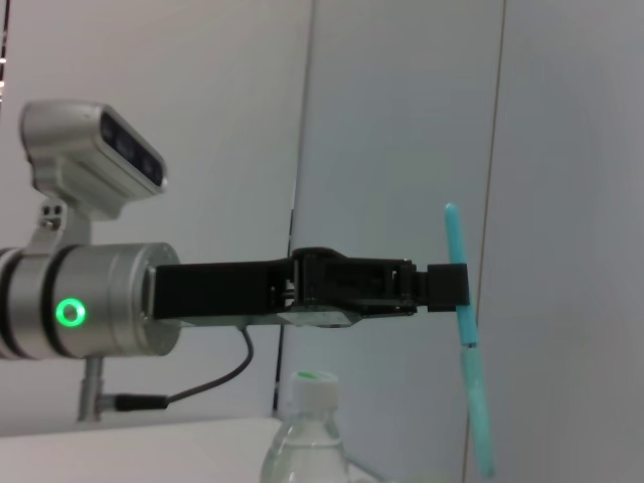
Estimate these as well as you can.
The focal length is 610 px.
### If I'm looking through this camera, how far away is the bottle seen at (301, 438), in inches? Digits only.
14.1

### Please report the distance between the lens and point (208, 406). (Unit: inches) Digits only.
35.3

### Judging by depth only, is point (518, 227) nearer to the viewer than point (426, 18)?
Yep.

